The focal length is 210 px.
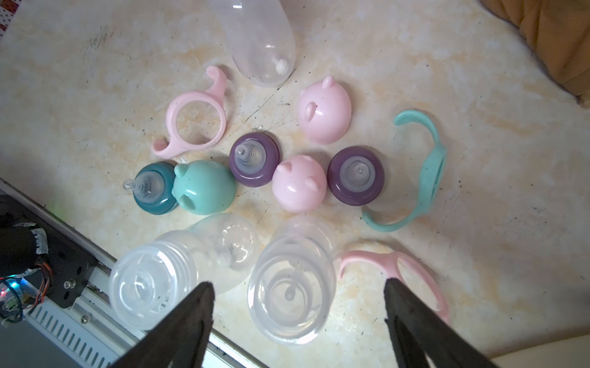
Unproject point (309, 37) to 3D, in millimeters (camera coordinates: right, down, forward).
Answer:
(18, -188, 290)

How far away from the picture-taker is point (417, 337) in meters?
0.072

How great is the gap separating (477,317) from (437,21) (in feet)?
1.118

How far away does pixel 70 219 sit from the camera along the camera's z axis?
0.309 metres

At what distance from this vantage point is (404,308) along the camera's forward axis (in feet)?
0.258

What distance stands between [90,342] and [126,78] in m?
0.356

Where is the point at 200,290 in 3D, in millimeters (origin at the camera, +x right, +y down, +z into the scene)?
(-40, 43, 87)

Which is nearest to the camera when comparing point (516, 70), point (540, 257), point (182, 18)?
point (540, 257)

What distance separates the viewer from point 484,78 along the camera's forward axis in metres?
0.256

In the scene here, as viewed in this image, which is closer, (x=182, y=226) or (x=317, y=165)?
(x=317, y=165)

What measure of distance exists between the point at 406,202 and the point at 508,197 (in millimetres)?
112

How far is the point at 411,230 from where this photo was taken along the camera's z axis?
0.816 ft

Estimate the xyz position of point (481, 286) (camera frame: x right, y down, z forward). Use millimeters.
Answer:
(209, 112, 233)

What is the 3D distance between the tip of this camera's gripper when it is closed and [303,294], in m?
0.048

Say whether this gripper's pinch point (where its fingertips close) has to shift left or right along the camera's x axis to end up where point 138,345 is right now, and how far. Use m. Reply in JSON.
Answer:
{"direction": "left", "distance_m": 0.048}

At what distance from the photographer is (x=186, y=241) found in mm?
162

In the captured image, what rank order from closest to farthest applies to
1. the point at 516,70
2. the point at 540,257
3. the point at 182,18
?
the point at 540,257, the point at 516,70, the point at 182,18

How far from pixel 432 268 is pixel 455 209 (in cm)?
7.1

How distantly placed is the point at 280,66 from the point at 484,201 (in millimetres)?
290

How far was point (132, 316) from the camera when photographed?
0.131m

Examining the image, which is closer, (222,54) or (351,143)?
(351,143)

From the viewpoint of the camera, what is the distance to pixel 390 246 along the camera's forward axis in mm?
250

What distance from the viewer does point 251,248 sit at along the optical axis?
0.267 m

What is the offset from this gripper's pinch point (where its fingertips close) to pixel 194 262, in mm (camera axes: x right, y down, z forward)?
(-75, 5, 55)

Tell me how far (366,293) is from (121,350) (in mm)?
328

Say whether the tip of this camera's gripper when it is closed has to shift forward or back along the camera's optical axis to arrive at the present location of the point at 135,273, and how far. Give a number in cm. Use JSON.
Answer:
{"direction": "forward", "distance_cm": 3.9}

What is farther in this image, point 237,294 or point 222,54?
point 222,54
